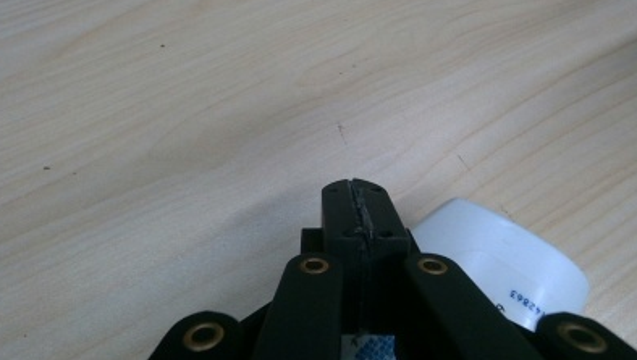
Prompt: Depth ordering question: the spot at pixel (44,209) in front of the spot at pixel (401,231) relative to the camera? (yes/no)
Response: No.

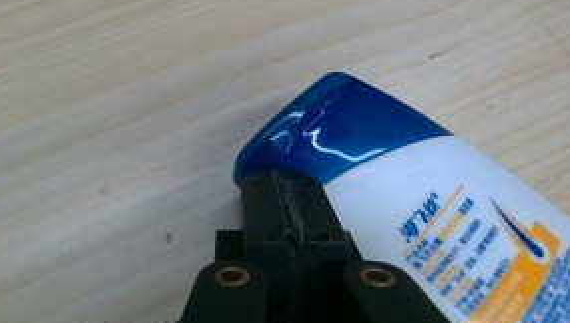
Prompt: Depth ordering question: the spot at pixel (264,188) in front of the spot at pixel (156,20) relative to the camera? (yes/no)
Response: Yes.

